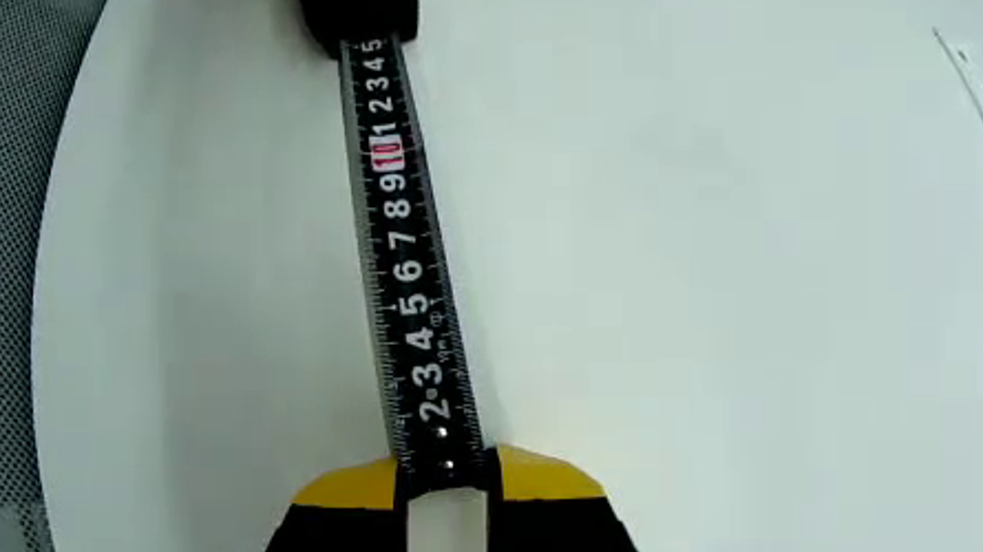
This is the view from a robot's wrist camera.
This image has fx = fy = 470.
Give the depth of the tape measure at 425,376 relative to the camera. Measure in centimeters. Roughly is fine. 12
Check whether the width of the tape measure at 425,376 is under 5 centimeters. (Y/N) Y
